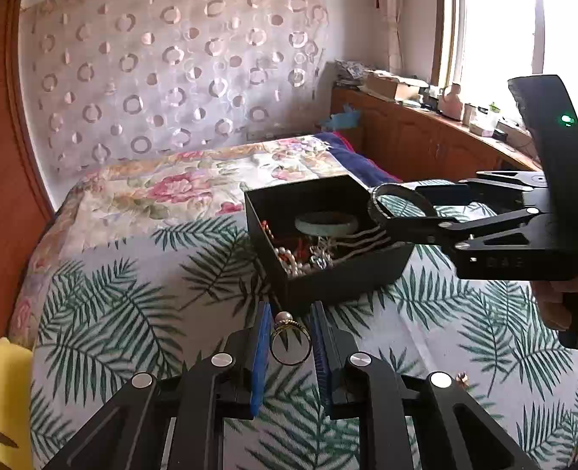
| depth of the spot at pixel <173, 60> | 1.41m |
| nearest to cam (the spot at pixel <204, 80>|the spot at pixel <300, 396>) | the spot at pixel <300, 396> |
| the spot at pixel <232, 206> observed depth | 0.86m |
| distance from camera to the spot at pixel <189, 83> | 1.56m |
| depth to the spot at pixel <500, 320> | 0.20m |
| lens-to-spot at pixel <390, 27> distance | 1.47m |
